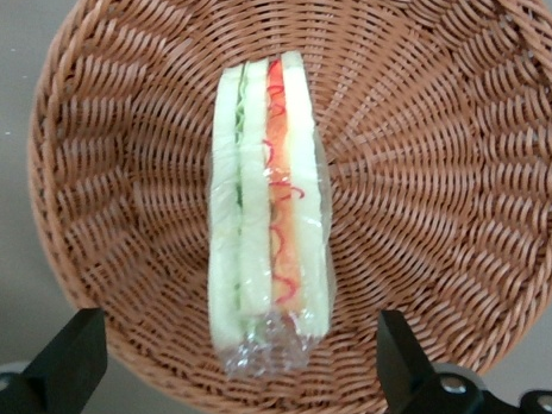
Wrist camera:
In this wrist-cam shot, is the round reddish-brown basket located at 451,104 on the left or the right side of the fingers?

right

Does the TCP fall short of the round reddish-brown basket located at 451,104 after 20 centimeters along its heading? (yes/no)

no

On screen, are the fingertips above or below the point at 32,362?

above

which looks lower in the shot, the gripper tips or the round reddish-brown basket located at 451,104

the gripper tips

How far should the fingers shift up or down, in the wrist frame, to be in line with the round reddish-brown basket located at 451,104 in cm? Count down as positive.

-7.2

